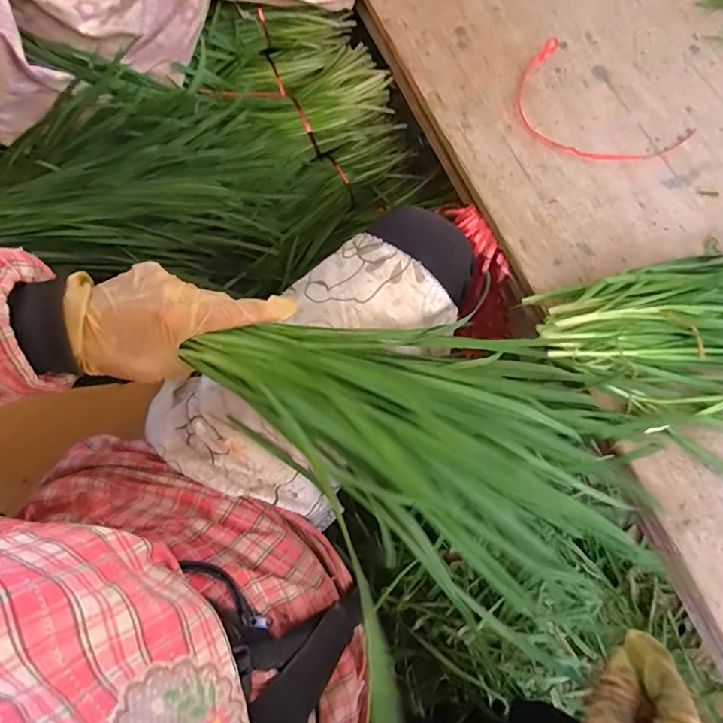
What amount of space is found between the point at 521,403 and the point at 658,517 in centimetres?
14.2

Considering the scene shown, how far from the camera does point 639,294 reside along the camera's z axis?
0.39 metres

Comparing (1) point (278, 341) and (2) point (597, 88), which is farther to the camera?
(2) point (597, 88)

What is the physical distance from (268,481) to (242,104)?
45.2 centimetres

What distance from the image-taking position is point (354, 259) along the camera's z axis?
40.1 cm

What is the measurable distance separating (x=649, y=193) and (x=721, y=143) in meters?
0.11

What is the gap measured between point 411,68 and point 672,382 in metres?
0.42

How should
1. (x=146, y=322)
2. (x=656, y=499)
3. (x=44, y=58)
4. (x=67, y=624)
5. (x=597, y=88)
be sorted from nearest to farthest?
(x=67, y=624) → (x=146, y=322) → (x=656, y=499) → (x=44, y=58) → (x=597, y=88)

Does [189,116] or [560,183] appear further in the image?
[189,116]

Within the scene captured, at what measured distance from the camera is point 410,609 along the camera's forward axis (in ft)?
1.55

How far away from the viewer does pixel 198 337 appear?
32.6cm

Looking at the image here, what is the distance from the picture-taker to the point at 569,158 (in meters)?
0.49

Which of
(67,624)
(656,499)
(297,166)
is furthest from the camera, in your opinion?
(297,166)

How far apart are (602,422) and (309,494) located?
0.806 ft

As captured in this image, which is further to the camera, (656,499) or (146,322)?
(656,499)

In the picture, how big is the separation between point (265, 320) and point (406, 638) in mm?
343

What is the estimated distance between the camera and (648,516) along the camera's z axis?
14.70 inches

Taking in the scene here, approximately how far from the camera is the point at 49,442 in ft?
1.73

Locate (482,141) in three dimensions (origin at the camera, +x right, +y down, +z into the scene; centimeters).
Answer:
(12.5, -22.8, 48.9)

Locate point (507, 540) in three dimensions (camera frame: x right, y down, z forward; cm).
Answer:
(9.3, 11.4, 30.0)

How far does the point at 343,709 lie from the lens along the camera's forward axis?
1.084 ft

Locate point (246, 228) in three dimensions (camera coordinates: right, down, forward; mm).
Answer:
(-143, -166, 586)

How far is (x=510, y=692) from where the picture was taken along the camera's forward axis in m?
0.45
